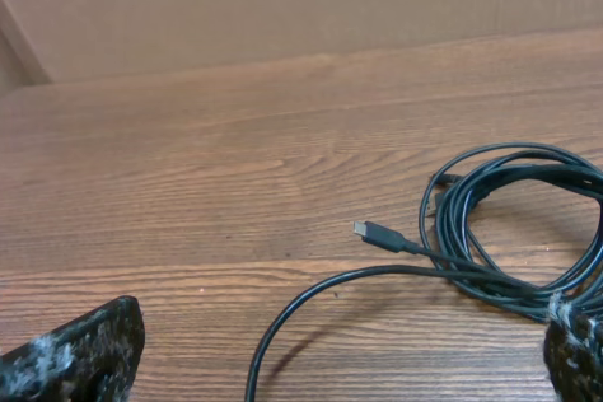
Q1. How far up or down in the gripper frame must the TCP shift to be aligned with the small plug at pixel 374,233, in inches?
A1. You'd move 2.2 inches down.

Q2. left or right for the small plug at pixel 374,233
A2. Right.

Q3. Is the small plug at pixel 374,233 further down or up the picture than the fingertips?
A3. The small plug at pixel 374,233 is further up in the picture.

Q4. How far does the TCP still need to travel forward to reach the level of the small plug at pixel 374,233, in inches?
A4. It's 4.7 inches.

